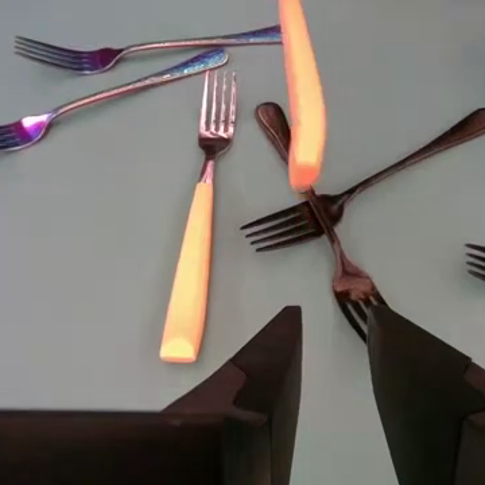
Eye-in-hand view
Relative to my fingers, the slim dark fork near (x=286, y=228) is on my left.
The lateral shift required before the jaws line up with the orange handle near (x=187, y=302) is 66mm to the left.
In the gripper's forward direction, the gap from the tips to the orange handle near (x=187, y=302) measures 110mm.
The slim dark fork near (x=286, y=228) has a depth from the camera of 265mm.
